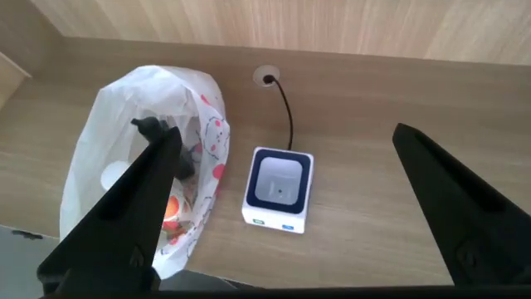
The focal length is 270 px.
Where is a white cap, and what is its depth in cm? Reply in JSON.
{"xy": [114, 169], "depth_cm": 31.1}
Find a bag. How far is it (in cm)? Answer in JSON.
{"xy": [168, 92], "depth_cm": 50.1}
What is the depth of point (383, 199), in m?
0.438
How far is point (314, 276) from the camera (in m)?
0.393
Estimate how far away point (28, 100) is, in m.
0.631
